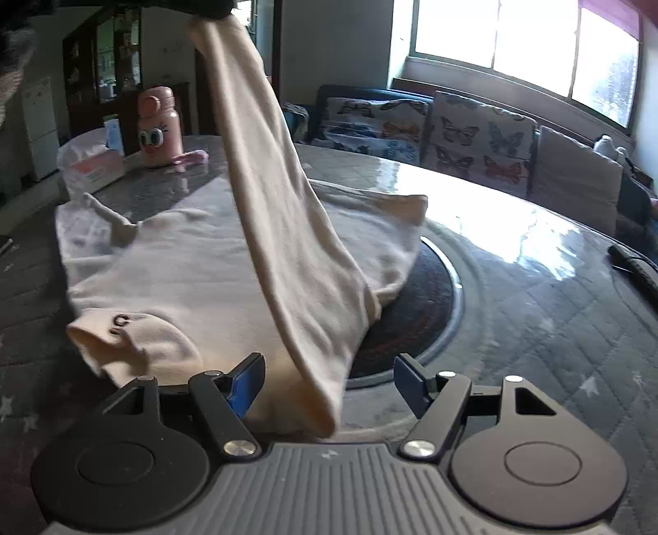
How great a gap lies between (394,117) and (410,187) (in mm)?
1357

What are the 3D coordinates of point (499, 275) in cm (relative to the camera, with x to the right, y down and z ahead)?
(17.6, -1.0, 28.0)

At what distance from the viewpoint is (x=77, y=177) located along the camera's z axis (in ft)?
1.190

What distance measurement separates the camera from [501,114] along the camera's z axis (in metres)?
1.262

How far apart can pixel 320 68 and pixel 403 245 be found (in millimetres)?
1976

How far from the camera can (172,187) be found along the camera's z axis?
15.84 inches

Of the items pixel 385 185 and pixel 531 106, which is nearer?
pixel 385 185

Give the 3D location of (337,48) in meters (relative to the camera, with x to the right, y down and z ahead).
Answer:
(0.056, -1.545, 1.567)

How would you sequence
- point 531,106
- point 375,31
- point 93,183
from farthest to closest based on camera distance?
point 531,106, point 375,31, point 93,183

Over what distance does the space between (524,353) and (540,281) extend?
0.393ft

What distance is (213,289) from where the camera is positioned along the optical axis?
0.781ft

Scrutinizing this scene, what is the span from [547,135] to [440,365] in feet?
5.728

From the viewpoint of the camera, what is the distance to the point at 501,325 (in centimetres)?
22.6

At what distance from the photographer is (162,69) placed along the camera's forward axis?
2014mm

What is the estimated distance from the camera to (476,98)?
1.717 m

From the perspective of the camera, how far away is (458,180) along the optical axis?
0.482 meters
